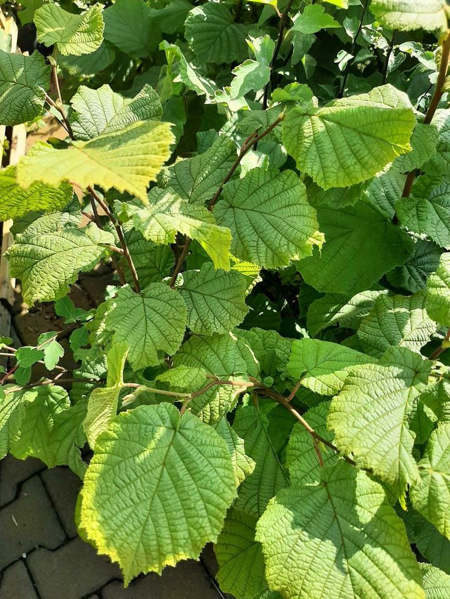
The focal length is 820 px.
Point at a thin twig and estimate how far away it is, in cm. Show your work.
Position in the image: (92, 190)
Edge pixels: (51, 61), (137, 291)
Size in pixels = sqrt((137 - 51)**2 + (291 - 61)**2) = 246 px
Actual size ~ 20.7 cm
Depth = focal length * actual size / size in pixels = 820 * 20.7 / 246 = 69.0 cm
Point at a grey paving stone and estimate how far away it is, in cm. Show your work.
Position in the image: (63, 494)
Edge pixels: (57, 467), (72, 536)
Size in pixels = sqrt((72 - 57)**2 + (536 - 467)**2) = 71 px
Actual size ~ 9.2 cm
Depth = focal length * actual size / size in pixels = 820 * 9.2 / 71 = 106.3 cm
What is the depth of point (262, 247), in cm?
65.8
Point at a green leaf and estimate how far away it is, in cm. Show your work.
Position in the image: (164, 485)
Edge pixels: (125, 583), (189, 413)
Size in pixels = sqrt((189 - 125)**2 + (583 - 413)**2) = 182 px
Actual size ~ 13.3 cm
Depth = focal length * actual size / size in pixels = 820 * 13.3 / 182 = 59.9 cm
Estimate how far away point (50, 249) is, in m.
0.663
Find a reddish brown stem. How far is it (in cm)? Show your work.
Position in the image: (215, 196)
Edge pixels: (169, 284), (280, 114)
Size in pixels = sqrt((280 - 169)**2 + (284 - 114)**2) = 203 px
Actual size ~ 16.8 cm
Depth = focal length * actual size / size in pixels = 820 * 16.8 / 203 = 67.9 cm
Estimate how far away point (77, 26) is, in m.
0.713
